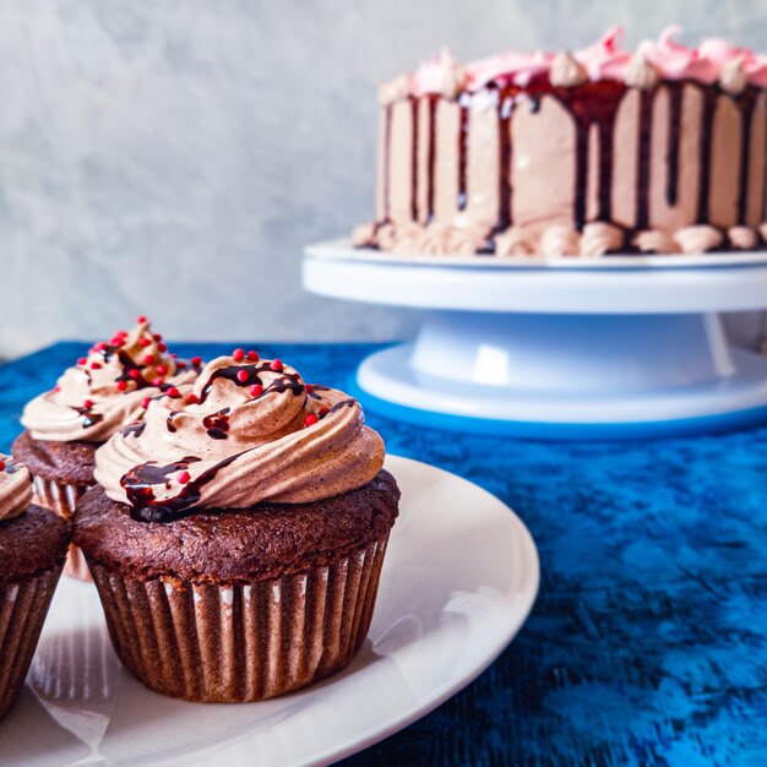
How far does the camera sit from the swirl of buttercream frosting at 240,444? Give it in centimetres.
Roughly 31.6 centimetres from the viewpoint.
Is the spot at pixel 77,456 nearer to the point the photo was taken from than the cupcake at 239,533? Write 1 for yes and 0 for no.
0
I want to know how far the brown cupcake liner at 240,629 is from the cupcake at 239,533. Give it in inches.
Around 0.9 inches, point to point.
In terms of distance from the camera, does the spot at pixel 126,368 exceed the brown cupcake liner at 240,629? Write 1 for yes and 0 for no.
1
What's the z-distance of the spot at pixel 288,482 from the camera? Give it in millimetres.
About 309 millimetres.
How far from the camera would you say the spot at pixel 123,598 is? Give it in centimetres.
Roughly 31.2 centimetres.
